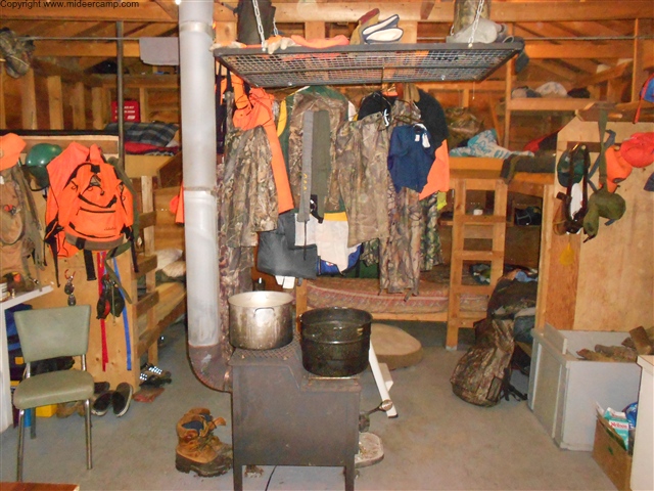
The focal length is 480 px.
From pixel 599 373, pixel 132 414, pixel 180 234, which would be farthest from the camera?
pixel 180 234

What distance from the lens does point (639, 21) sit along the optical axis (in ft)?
13.0

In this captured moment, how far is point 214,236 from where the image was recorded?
2660 millimetres

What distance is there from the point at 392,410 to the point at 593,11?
11.5 ft

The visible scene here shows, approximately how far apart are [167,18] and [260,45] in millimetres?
1897

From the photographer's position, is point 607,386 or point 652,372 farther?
point 607,386

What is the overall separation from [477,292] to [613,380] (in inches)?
70.9

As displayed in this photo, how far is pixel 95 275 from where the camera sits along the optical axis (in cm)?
346

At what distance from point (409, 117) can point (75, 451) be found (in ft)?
9.61

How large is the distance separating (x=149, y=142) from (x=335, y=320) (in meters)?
3.39

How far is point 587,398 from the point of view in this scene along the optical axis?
2.91 meters

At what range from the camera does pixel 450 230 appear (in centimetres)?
634

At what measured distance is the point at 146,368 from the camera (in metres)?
3.96

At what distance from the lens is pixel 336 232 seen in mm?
3039

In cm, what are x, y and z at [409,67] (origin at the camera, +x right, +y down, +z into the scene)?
(43, -94, 251)

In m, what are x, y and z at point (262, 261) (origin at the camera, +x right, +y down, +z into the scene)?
(-0.43, 0.10, 3.15)

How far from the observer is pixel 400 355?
13.9 feet

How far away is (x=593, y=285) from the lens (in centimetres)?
334

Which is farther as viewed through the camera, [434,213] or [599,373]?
[434,213]

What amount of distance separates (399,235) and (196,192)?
1324 millimetres

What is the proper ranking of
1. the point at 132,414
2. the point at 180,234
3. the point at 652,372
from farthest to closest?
the point at 180,234
the point at 132,414
the point at 652,372

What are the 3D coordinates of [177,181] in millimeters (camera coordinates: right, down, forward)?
(-1768, -754, 5613)
